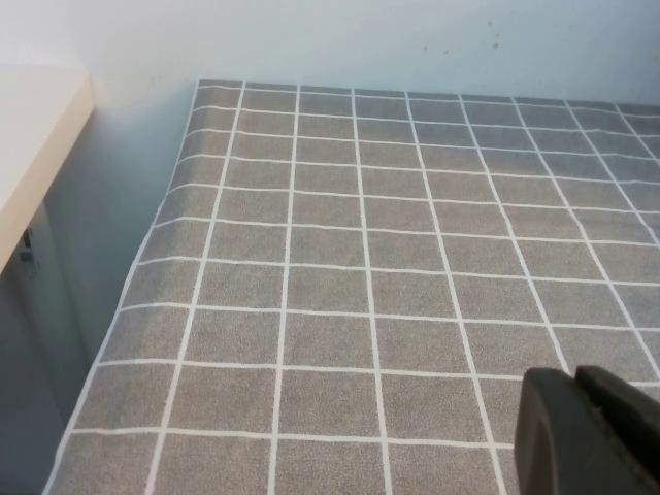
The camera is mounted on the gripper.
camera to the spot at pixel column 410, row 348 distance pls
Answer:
356 mm.
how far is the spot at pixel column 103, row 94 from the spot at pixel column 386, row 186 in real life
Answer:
300 mm.
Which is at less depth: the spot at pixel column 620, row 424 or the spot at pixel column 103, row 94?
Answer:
The spot at pixel column 620, row 424.
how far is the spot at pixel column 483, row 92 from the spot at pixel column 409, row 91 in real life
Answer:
71 mm.
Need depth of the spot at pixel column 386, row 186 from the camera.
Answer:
501 mm.
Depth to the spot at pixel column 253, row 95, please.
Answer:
598 mm.
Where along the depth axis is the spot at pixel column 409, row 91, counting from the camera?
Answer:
616 mm.
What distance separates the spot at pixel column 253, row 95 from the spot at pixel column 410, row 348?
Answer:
339 mm.
